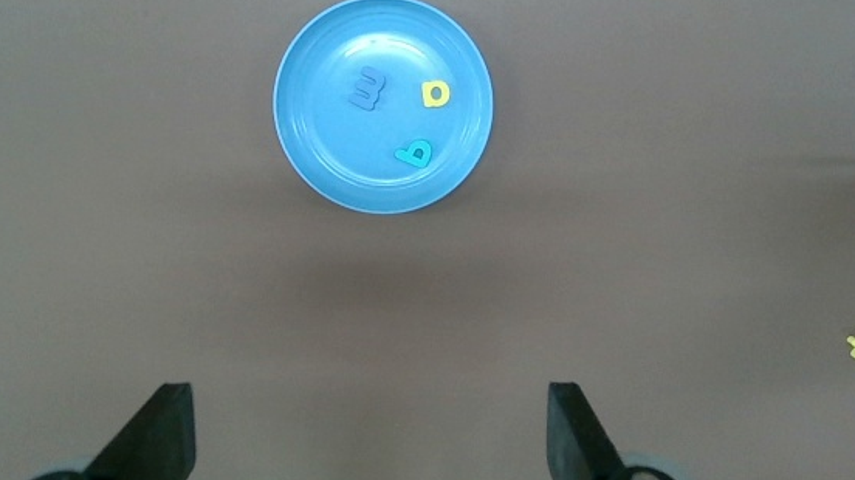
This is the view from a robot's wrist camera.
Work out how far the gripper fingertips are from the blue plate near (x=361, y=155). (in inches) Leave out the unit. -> 16.1
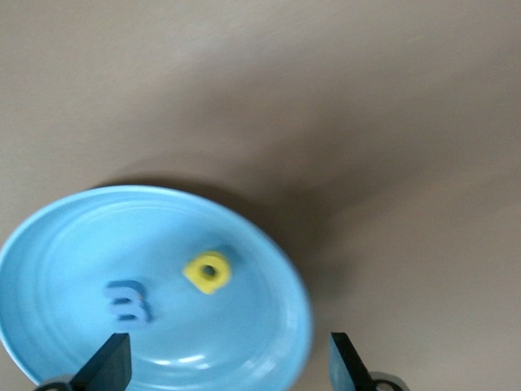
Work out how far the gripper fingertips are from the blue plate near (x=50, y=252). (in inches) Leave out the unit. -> 5.1
